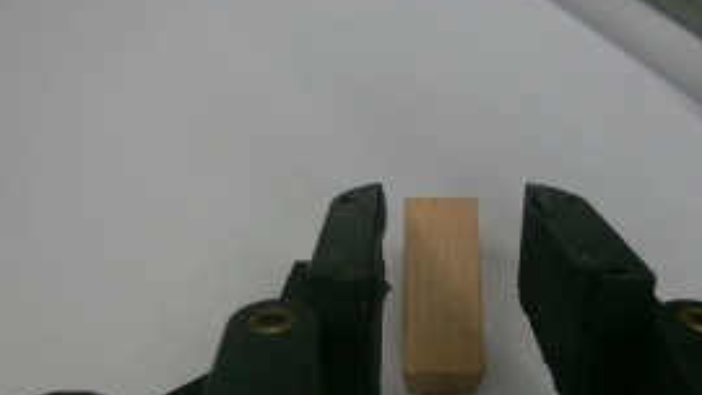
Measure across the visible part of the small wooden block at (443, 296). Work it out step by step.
Actual size ~ 1.4 cm
Edge pixels: (404, 296), (479, 296)
Apparent size = 479 - 404 = 75 px
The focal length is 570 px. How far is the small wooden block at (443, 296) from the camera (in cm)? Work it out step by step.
Depth = focal length * actual size / apparent size = 570 * 1.4 / 75 = 10.6 cm
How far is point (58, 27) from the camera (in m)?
0.174
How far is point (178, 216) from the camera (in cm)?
14.3
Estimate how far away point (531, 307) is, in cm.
9.4
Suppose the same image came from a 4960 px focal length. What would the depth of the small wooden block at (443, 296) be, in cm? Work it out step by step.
Depth = focal length * actual size / apparent size = 4960 * 1.4 / 75 = 92.6 cm
